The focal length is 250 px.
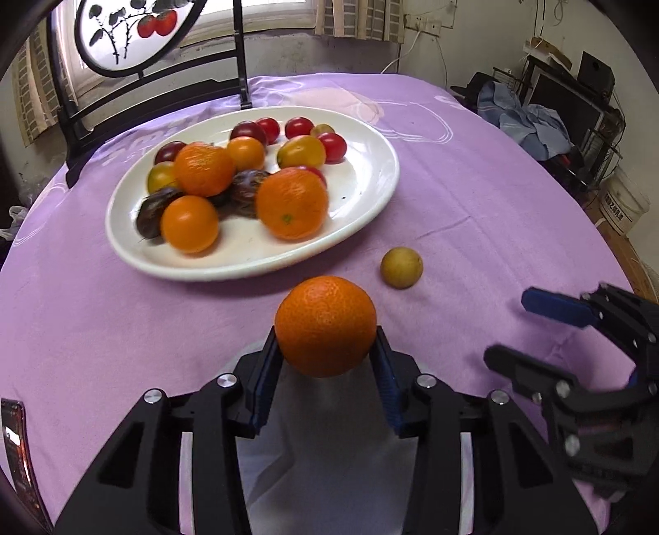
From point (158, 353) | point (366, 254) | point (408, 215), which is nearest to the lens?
point (158, 353)

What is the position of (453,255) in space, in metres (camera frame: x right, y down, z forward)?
(0.096, -0.012, 0.174)

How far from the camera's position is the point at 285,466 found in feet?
0.314

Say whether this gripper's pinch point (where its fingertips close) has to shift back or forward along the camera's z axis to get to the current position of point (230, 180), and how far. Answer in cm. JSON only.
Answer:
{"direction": "forward", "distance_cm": 2.3}

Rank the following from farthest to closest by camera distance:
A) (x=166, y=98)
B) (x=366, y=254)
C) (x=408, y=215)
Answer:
(x=166, y=98)
(x=408, y=215)
(x=366, y=254)

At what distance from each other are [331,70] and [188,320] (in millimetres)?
1096

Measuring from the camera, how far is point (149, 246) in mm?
151

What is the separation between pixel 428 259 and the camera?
171 millimetres

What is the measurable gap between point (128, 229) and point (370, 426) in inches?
8.32

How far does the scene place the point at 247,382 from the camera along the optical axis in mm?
79

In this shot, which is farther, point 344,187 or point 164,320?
point 344,187

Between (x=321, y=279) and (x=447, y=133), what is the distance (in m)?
0.323

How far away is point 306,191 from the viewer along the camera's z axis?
137mm

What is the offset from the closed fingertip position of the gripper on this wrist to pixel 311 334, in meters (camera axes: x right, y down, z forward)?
(-0.005, -0.011, -0.039)

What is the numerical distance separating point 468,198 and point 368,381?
197 mm

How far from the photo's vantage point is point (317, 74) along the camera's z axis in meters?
0.408

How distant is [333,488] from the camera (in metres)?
0.089

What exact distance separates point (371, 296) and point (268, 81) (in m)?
0.488

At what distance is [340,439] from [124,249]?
16.7 centimetres

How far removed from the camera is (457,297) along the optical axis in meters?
0.154

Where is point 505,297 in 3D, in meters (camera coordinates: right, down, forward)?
(0.133, 0.019, 0.153)

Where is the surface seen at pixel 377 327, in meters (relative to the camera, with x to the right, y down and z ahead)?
(0.024, 0.026, 0.115)

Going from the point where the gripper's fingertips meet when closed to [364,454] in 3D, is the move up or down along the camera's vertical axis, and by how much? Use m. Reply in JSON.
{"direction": "down", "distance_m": 0.056}

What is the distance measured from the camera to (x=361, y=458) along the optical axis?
9.9 cm

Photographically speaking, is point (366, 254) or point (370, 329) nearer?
point (370, 329)

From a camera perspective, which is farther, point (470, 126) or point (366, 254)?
point (470, 126)

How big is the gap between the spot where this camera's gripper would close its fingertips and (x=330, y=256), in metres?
0.058
